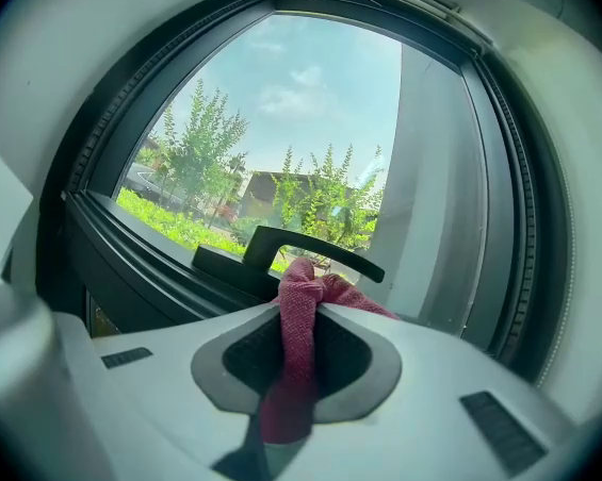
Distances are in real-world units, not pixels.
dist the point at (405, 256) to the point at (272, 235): 56 centimeters
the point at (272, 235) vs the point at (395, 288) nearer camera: the point at (272, 235)
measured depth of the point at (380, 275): 14 centimeters
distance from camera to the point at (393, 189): 85 centimeters
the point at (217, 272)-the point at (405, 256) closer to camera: the point at (217, 272)
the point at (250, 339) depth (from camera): 7 centimeters
